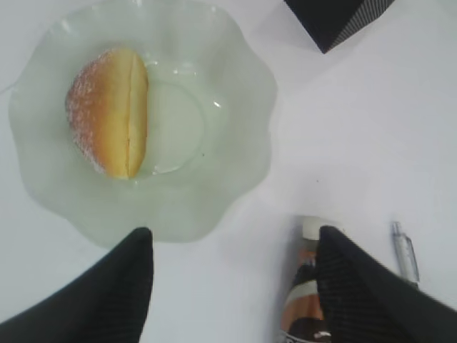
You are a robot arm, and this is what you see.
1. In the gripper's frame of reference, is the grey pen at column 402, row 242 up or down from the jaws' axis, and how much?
You'd move 11.9 cm down.
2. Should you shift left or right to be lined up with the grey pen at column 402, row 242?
Looks like right.
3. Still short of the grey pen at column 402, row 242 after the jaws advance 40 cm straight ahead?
No
